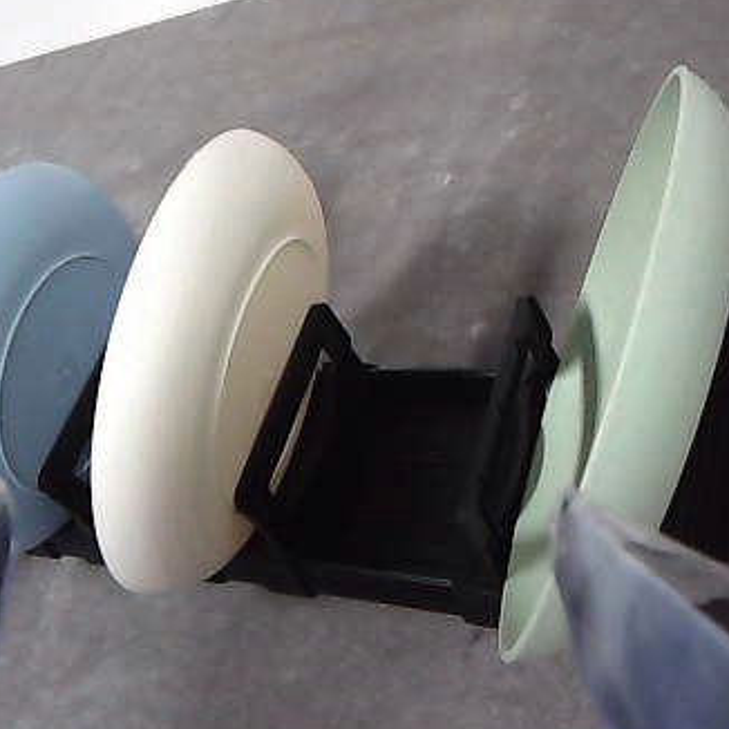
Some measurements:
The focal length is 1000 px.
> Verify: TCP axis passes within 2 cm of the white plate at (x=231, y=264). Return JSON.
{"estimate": false}
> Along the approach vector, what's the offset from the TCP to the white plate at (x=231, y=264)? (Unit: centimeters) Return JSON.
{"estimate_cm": 23.2}
